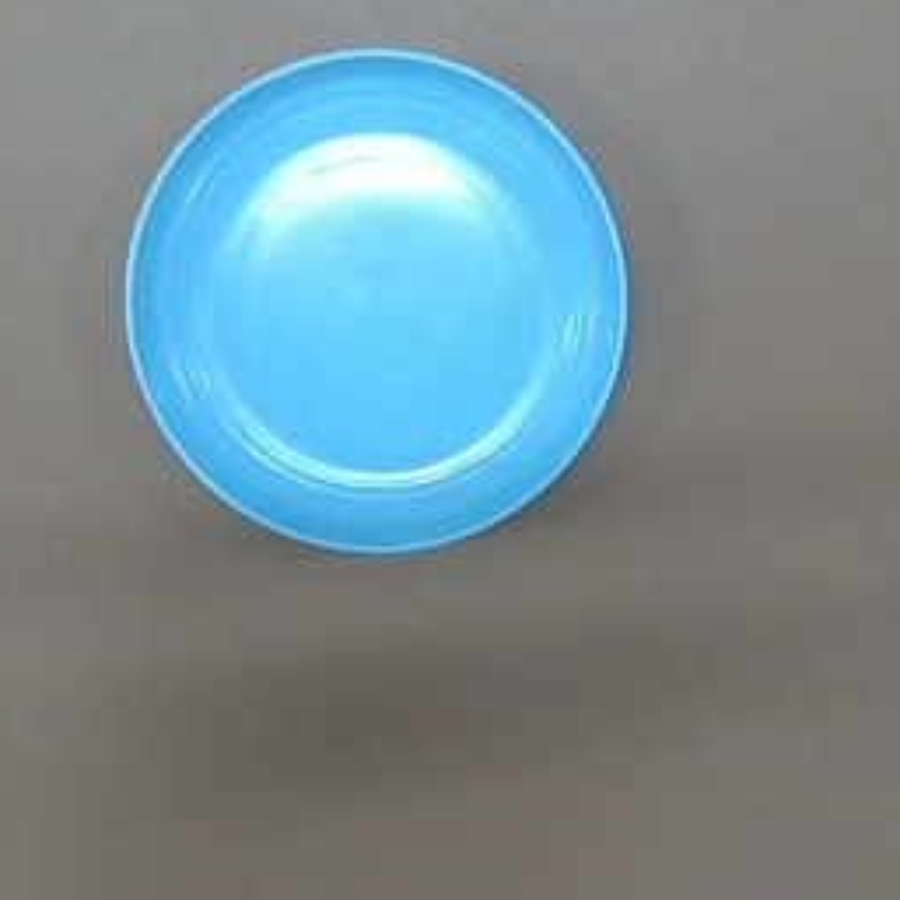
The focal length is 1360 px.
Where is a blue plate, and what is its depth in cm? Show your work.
Position in the image: (376, 253)
Edges: (200, 125), (554, 479)
Apparent span = √((554 − 200)² + (479 − 125)²) = 501 px
Actual span ≈ 19.9 cm
Distance = focal length × actual span ÷ apparent span = 1360 × 19.9 ÷ 501 = 54.0 cm
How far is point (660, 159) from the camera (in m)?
0.550
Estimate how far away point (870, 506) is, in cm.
57.5
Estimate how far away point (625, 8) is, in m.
0.540
